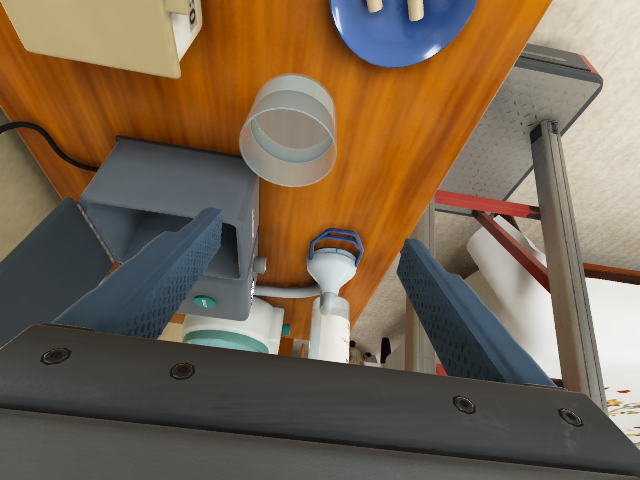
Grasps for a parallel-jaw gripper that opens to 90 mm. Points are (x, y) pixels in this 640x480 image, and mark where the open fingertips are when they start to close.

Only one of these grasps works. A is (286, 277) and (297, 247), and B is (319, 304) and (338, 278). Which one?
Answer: B

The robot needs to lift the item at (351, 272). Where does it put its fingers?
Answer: [[313, 293], [344, 288]]

